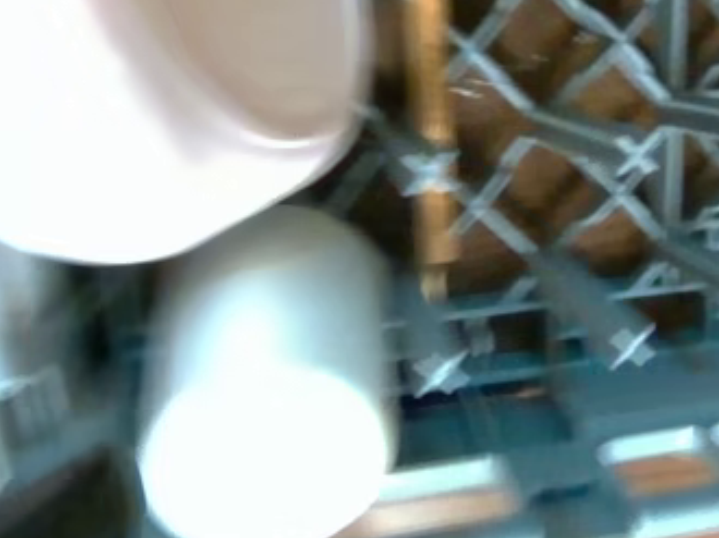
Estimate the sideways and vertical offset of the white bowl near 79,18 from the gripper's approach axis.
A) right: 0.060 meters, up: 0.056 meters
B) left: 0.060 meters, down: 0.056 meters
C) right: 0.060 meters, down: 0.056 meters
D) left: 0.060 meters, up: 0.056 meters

D

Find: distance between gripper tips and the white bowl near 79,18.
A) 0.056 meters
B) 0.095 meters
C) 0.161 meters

B

